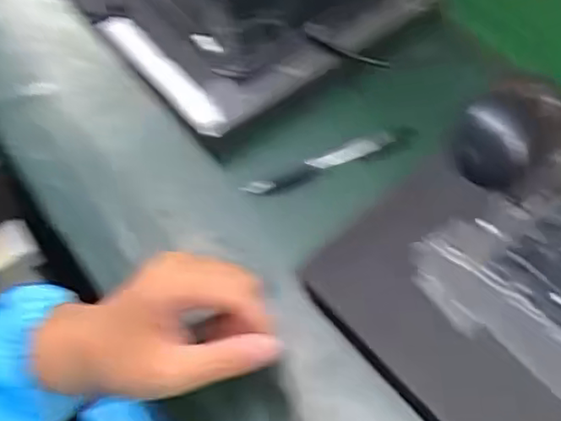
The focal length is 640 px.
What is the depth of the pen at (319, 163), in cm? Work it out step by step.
Edges: (245, 192), (414, 129)
Actual size parallel to the image plane ≈ 14.5 cm
Size in pixels = sqrt((414 - 245)^2 + (192 - 129)^2) = 180 px
Distance = focal length * actual size / size in pixels = 640 * 14.5 / 180 = 51.6 cm
